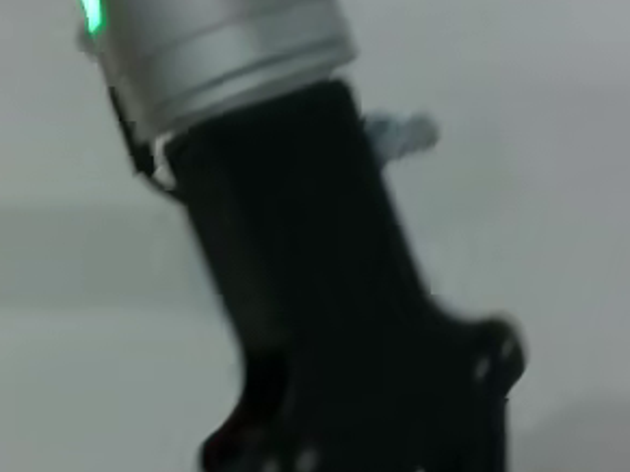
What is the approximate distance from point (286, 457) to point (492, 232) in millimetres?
243

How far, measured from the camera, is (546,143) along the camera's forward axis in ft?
1.833

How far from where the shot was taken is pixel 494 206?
1.718 feet

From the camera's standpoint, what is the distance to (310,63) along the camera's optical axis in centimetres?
29.4

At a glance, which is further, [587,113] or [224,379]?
[587,113]

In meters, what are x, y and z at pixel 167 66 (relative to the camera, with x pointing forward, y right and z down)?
(0.289, -0.032, -0.037)

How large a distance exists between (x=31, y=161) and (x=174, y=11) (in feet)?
0.873

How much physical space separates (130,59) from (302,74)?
3.8cm

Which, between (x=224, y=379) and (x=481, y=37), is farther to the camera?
(x=481, y=37)

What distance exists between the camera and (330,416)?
0.940ft

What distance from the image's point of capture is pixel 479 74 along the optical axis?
0.601 m

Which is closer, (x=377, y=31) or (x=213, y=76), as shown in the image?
(x=213, y=76)

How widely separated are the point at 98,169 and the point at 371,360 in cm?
27.1

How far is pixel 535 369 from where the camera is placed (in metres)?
0.451

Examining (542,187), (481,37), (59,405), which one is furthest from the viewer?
(481,37)

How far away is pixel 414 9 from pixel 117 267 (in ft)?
0.764

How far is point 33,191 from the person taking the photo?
52.3 centimetres

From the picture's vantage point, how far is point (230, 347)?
45.6 cm

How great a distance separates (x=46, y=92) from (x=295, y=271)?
1.065ft

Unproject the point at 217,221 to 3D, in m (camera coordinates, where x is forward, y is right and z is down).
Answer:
(0.287, -0.021, -0.003)

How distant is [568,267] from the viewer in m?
0.496

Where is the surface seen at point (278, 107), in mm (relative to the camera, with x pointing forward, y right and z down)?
(288, -8, -28)

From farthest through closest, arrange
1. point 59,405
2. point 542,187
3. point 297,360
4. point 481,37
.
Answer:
point 481,37 > point 542,187 > point 59,405 > point 297,360
